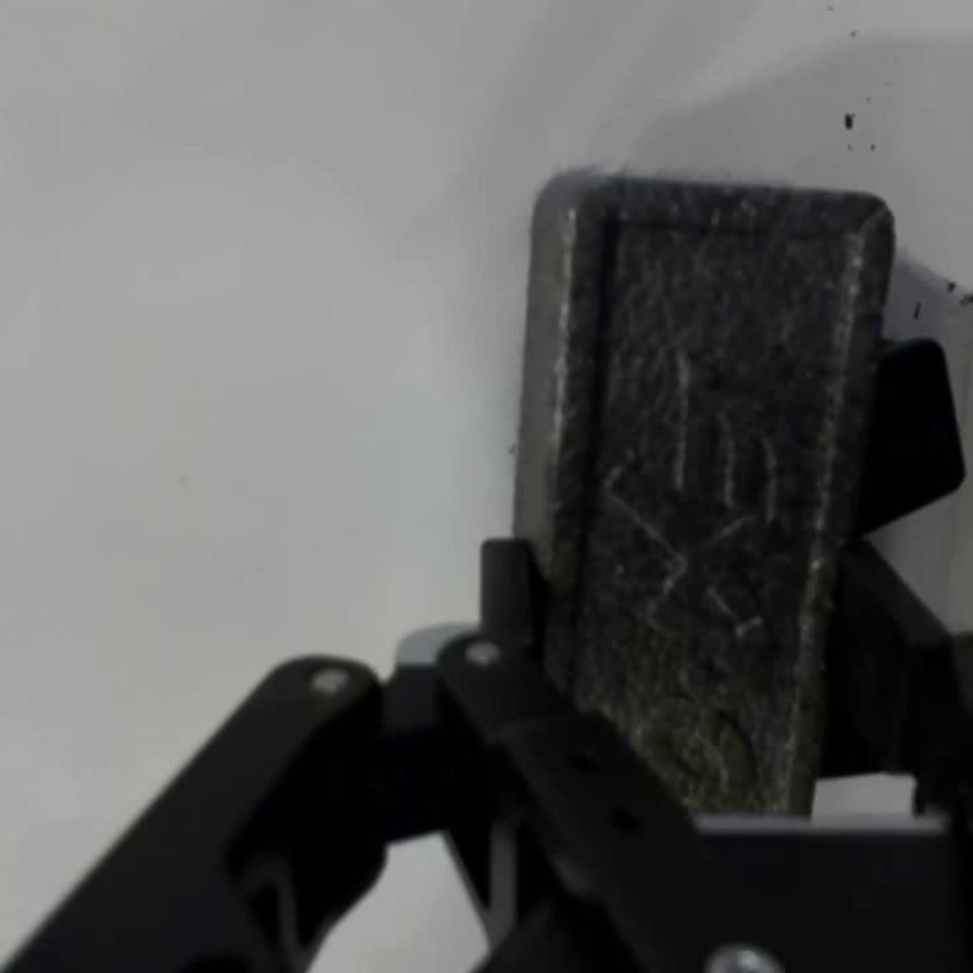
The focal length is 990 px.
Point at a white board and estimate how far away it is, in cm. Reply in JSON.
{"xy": [89, 339], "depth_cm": 15.9}
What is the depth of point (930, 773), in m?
0.121
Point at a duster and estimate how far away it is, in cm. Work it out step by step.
Position in the image: (725, 379)
Edges: (515, 480), (856, 509)
Span in pixels = sqrt((856 - 515)^2 + (509 - 480)^2) = 342 px
Physical span ≈ 5.6 cm
Distance from the camera = focal length * physical span / span in pixels = 990 * 5.6 / 342 = 16.2 cm
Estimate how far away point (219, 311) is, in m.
0.165
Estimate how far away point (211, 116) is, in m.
0.162
